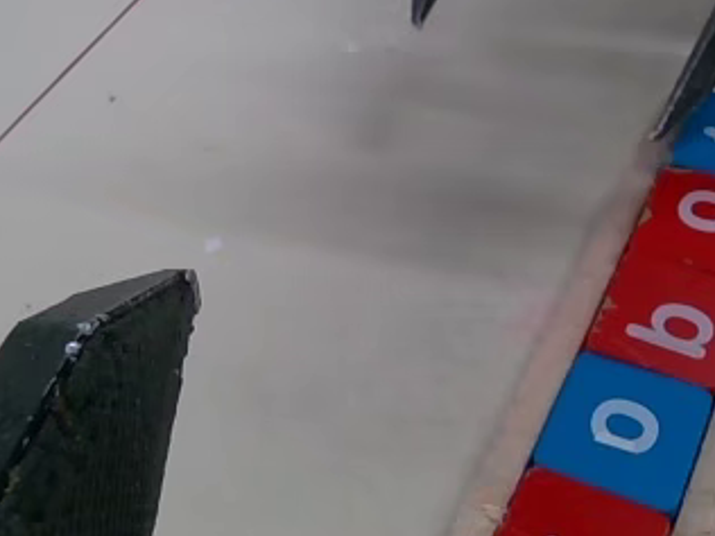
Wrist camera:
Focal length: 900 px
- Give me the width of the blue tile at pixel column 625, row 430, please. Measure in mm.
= 30
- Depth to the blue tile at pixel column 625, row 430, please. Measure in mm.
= 187
